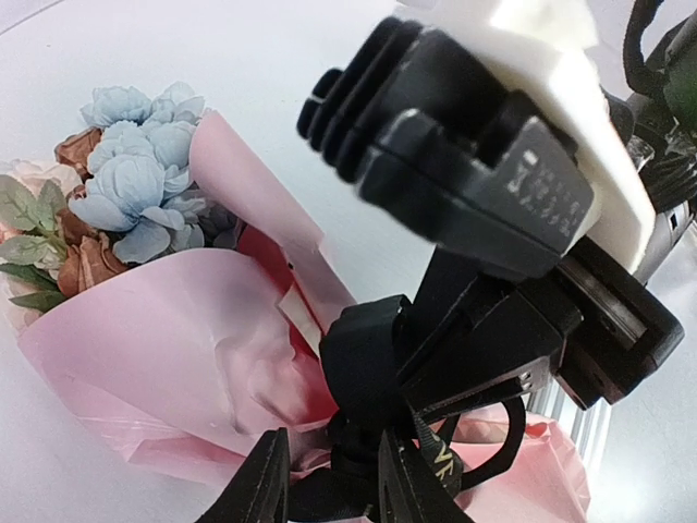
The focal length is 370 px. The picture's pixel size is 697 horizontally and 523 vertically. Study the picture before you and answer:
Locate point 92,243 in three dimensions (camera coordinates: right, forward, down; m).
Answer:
(-0.112, 0.143, -0.005)

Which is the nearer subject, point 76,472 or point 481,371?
point 481,371

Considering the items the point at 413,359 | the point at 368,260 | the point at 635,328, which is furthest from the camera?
the point at 368,260

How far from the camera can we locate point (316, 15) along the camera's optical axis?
0.44 m

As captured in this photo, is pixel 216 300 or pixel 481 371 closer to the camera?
pixel 481 371

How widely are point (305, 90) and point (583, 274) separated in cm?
32.8

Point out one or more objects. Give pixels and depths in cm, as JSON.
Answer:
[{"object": "paper", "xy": [186, 349], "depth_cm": 11.4}]

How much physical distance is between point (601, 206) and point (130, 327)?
0.14 m

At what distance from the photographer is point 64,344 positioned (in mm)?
114

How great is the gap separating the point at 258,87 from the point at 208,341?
0.29 m

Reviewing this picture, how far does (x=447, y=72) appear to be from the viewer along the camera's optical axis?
0.132 ft

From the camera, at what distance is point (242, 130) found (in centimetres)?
30.4

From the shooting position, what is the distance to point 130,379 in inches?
4.48

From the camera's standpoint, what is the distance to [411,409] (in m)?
0.11

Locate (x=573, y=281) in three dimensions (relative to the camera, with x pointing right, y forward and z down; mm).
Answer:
(68, 93, 8)

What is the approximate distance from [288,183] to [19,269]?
20.5 cm

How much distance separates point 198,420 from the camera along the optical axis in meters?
0.11

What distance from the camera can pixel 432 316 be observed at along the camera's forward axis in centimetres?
11.4
